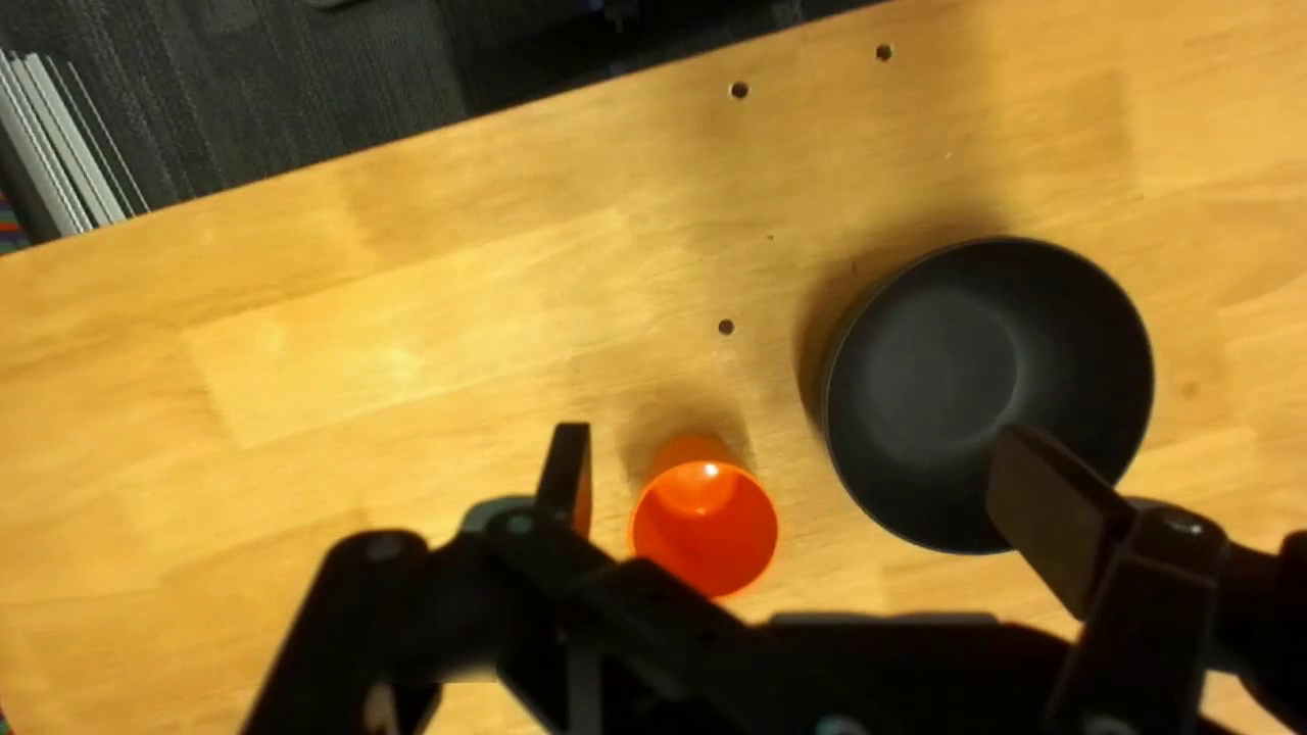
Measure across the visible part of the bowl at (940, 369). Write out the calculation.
Real size ≈ 17.1 cm
Edge pixels: (841, 481), (1130, 300)
Size in the image = sqrt((1130 - 841)^2 + (481 - 300)^2) = 341 px
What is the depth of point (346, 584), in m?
0.10
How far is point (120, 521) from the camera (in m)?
0.47
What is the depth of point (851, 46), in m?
0.42
